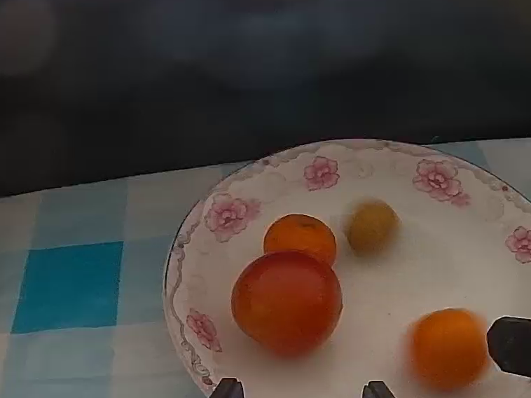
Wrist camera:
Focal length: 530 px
Q1. To move the white floral plate at pixel [473, 246] toward the middle of the image, do I slide it right or left?
A1. left

Q2. Pushing the white floral plate at pixel [473, 246] leftward: does that bring it nearer the image centre?
A2. yes

Q3. After spinning the image half a turn, is the yellow-green fruit at pixel [371, 228] on the right-hand side?
A3. no

